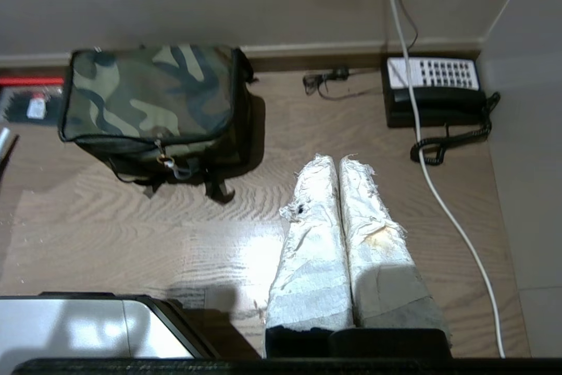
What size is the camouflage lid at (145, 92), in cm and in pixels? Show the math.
Real size ≈ 30.4 cm
Edges: (70, 92), (231, 93)
Size in the image = sqrt((231 - 70)^2 + (93 - 92)^2) = 161 px
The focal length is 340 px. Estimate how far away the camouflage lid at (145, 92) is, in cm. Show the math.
Distance from the camera = focal length * real size / size in the image = 340 * 30.4 / 161 = 64.2 cm
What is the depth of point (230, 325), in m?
0.65
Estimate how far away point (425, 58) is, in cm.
75.9
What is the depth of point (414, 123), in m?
0.74
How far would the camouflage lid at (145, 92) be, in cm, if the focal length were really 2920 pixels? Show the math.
Distance from the camera = focal length * real size / size in the image = 2920 * 30.4 / 161 = 551.4 cm
